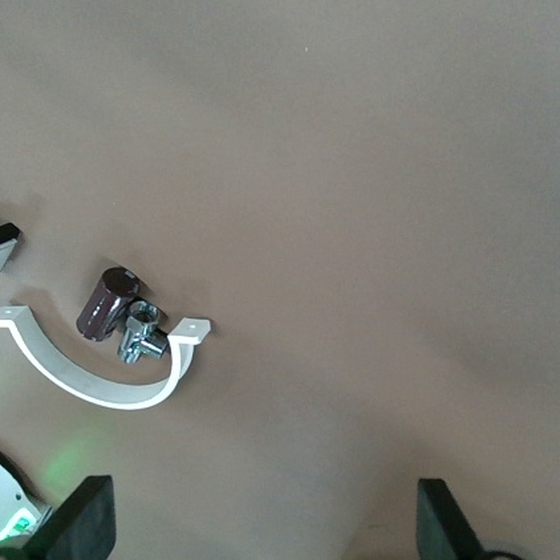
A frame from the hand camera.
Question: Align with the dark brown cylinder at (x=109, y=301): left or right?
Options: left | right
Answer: left

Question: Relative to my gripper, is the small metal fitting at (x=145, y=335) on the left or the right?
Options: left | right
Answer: left

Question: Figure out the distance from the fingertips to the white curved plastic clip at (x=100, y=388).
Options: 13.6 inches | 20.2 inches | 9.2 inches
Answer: 13.6 inches

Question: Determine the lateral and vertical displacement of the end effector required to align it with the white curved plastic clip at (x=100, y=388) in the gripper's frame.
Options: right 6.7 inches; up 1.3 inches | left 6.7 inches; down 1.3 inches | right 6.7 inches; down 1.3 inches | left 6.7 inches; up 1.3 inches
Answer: left 6.7 inches; down 1.3 inches

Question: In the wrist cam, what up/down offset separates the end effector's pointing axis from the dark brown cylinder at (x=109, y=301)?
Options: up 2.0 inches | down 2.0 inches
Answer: up 2.0 inches

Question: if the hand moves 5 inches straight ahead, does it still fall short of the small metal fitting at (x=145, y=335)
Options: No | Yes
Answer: Yes

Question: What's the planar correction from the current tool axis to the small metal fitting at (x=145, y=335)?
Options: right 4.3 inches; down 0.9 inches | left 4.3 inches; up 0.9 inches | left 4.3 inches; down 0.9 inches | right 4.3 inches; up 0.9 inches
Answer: left 4.3 inches; up 0.9 inches

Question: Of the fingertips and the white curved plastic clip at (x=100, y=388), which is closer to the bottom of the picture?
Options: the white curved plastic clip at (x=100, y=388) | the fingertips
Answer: the fingertips

